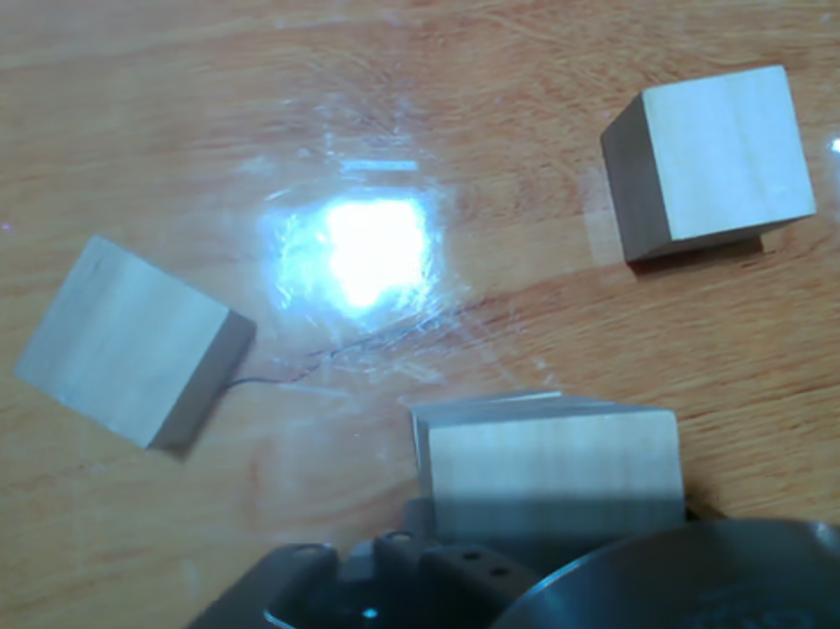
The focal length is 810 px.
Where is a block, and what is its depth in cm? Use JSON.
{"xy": [138, 345], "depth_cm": 30.0}
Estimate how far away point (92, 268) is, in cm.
30.2
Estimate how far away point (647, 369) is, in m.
0.368
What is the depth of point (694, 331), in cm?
36.9
